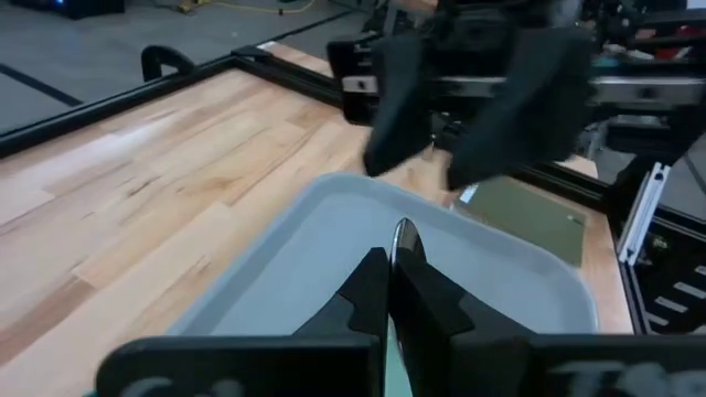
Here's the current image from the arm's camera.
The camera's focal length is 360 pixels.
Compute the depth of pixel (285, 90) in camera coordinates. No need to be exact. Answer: Approximately 0.68 meters.
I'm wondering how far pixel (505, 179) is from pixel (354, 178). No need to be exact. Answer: Approximately 0.27 meters.
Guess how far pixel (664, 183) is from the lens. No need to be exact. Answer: Approximately 0.51 meters.
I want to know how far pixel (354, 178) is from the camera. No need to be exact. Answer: Approximately 0.49 meters.
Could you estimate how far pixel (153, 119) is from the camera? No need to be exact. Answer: Approximately 0.53 meters.
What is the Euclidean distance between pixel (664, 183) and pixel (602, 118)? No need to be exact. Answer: Approximately 0.48 meters.
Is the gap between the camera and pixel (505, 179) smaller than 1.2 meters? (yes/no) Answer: Yes.
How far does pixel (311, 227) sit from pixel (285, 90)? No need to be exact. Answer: Approximately 0.36 meters.
